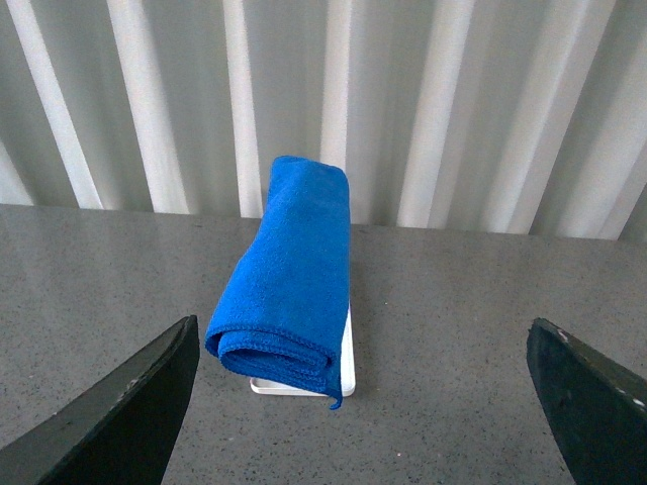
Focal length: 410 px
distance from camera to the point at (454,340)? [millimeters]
Looks like 488 mm.
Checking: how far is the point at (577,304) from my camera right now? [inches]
22.0 in, roughly.
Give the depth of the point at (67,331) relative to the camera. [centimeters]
The depth is 46.9 cm.
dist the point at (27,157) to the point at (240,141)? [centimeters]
I get 39.5 cm.
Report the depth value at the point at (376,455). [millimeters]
Roughly 358 mm.
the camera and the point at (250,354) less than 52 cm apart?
yes
